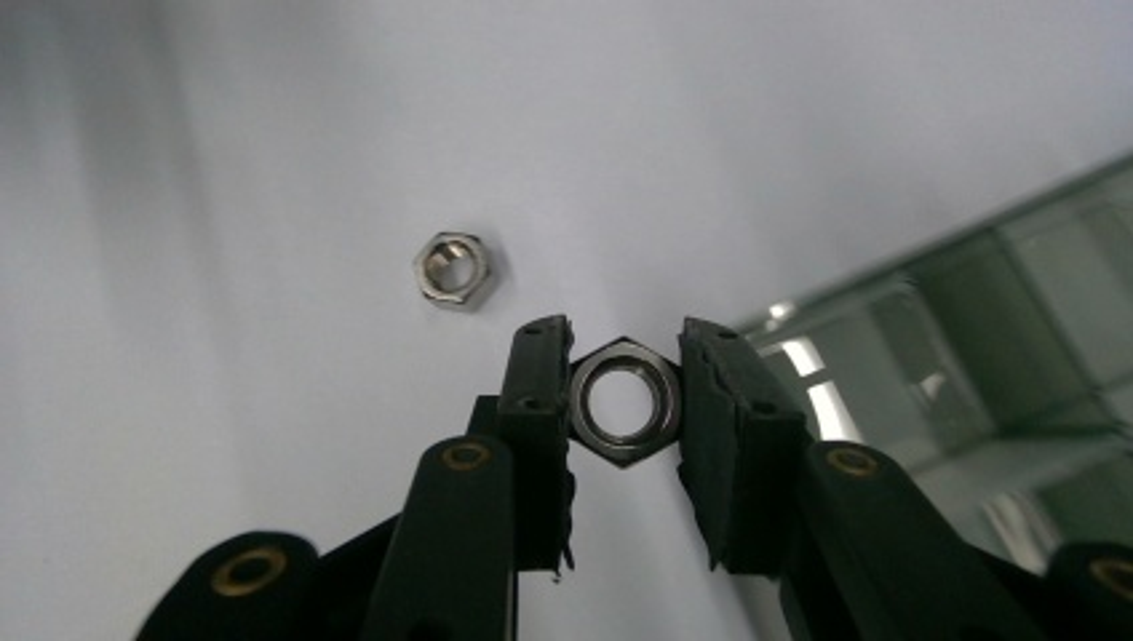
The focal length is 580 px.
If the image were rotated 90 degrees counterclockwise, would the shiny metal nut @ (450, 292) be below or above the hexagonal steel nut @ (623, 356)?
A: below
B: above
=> A
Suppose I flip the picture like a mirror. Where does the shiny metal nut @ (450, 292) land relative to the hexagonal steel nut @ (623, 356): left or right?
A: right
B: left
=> A
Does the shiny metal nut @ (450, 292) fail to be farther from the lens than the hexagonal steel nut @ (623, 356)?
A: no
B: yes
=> A
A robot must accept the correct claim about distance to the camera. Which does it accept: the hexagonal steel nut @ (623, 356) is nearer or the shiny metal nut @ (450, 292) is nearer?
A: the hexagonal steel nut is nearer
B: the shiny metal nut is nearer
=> A
